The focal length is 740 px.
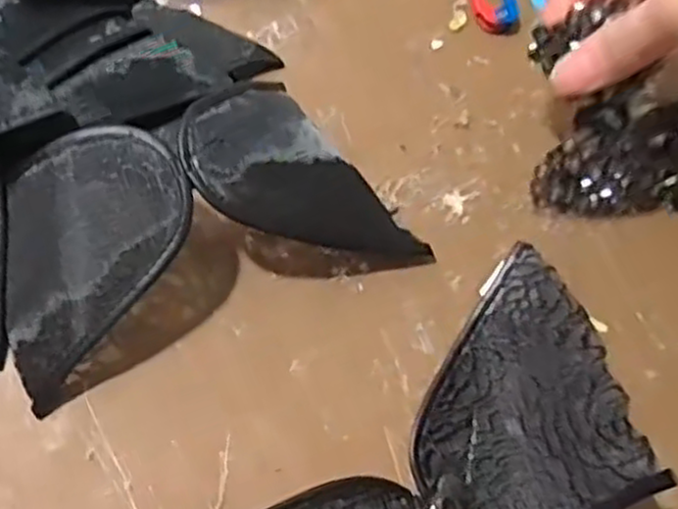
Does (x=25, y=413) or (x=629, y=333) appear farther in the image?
(x=629, y=333)

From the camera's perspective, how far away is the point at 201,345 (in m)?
0.314

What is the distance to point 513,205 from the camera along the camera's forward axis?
14.81 inches

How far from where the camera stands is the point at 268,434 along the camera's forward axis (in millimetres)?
309

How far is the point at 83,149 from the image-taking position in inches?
11.30

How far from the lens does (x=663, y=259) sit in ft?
1.263

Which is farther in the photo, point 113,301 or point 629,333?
point 629,333

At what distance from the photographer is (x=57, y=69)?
12.19 inches

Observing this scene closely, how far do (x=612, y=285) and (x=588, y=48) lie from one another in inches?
4.43

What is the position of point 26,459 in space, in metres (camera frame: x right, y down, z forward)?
(-0.125, 0.082, 0.281)

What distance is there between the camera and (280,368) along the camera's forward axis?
0.321 m

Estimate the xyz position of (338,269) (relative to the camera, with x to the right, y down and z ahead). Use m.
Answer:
(-0.003, 0.006, 0.341)

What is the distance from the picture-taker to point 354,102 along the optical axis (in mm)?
375

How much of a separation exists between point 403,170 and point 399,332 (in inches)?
3.14

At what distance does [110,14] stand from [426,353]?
21.5cm

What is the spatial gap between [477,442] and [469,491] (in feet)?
0.065

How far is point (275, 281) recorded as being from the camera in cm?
33.3

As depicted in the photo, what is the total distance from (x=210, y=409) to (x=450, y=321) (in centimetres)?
11.3

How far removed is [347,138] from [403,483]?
158 millimetres

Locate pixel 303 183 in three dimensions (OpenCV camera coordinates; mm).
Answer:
(-17, -31, 327)
